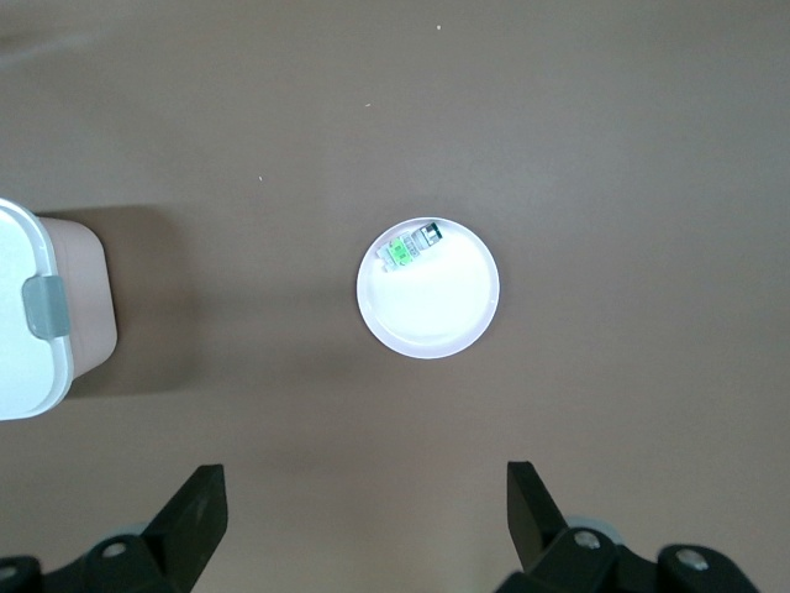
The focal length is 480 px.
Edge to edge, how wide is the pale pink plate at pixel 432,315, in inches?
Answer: about 7.3 inches
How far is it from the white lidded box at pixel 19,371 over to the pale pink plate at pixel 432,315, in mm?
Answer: about 472 millimeters
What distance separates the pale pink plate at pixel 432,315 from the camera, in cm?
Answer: about 63.8 centimeters
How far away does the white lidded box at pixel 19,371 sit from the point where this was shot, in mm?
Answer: about 503 millimeters
